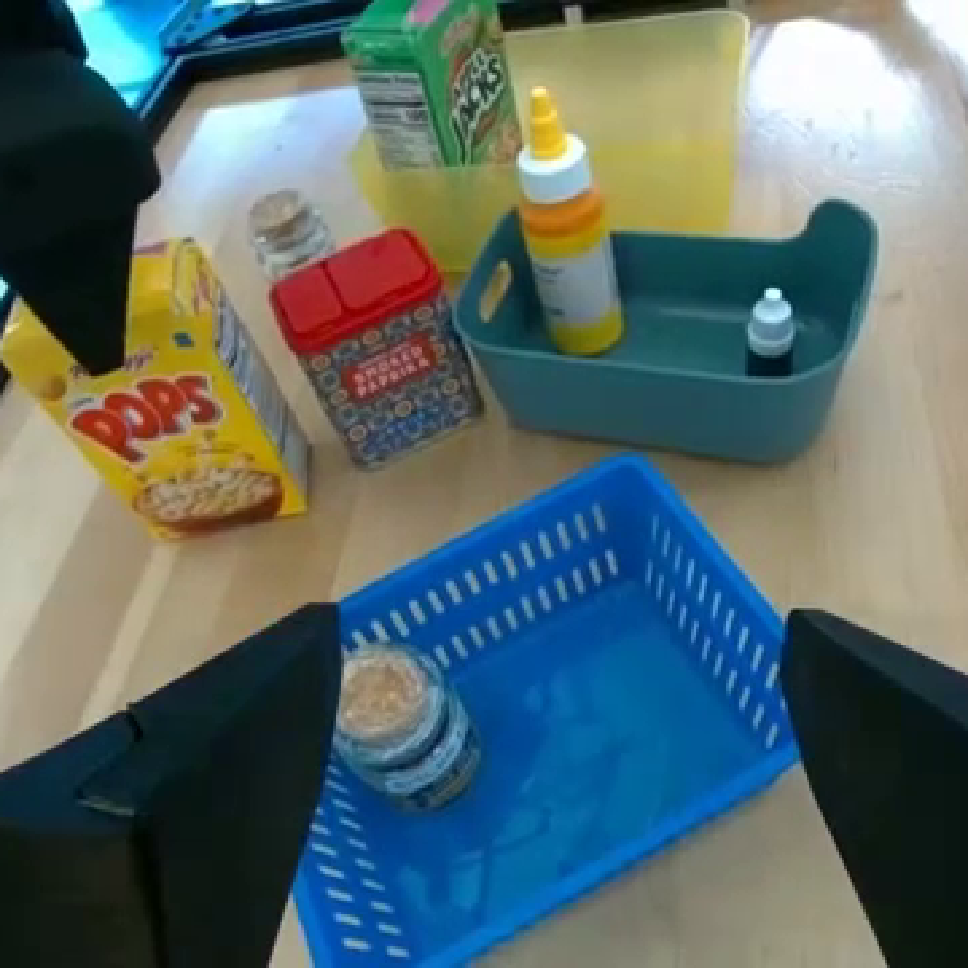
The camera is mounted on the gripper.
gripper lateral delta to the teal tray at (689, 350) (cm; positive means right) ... +8.3
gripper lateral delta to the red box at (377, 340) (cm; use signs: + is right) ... -5.1
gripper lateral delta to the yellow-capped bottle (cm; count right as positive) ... +2.5
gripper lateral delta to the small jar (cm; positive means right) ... -11.0
